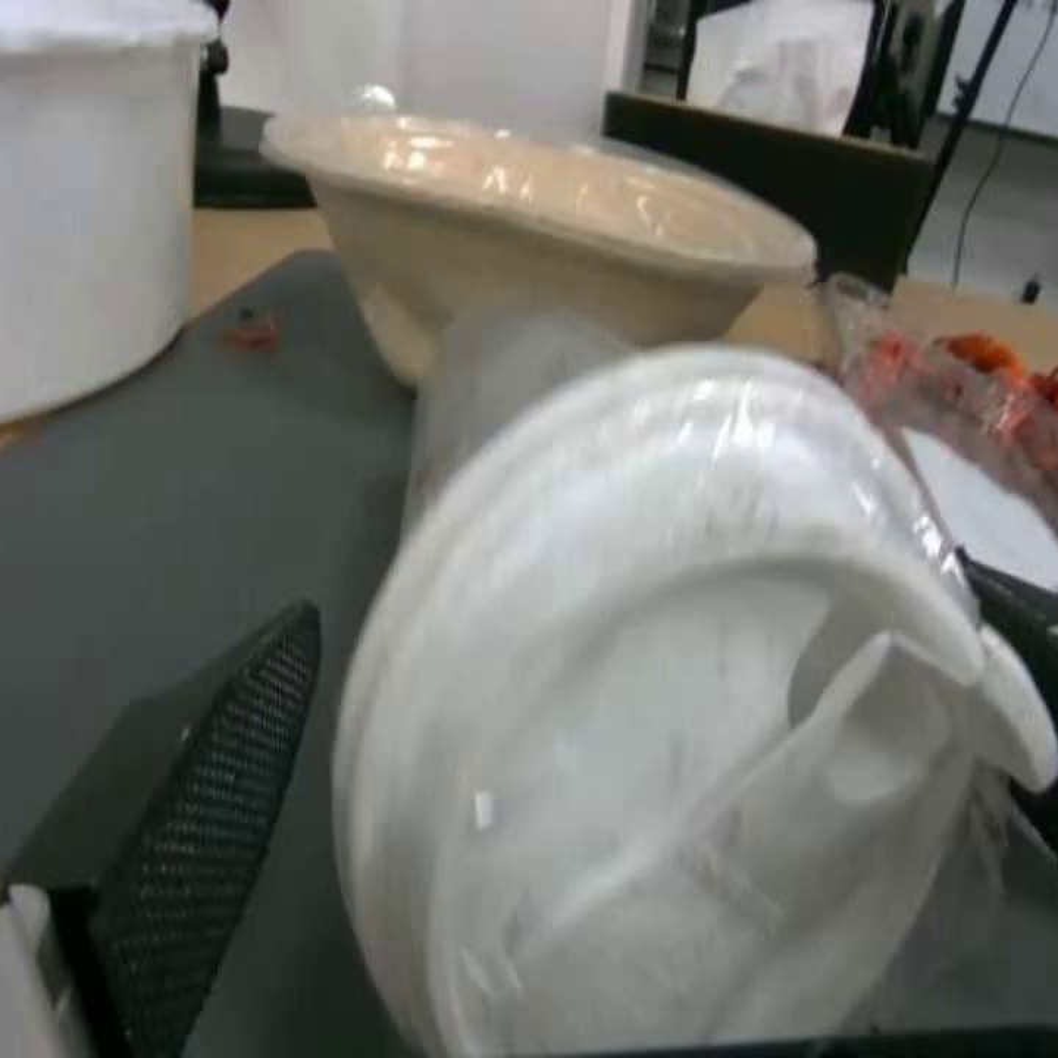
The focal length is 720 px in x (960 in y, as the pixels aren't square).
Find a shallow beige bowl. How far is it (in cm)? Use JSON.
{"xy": [457, 218], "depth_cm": 22.3}
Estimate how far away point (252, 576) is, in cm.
19.4
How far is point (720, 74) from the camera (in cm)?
52.6
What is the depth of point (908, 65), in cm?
165.5
